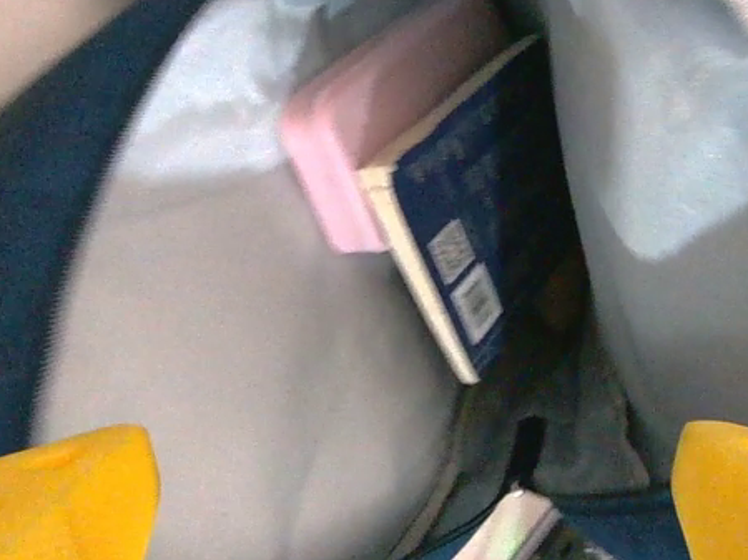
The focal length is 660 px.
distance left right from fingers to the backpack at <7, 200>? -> Left 4.4 inches.
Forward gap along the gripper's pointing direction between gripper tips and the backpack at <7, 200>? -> 3.6 inches.
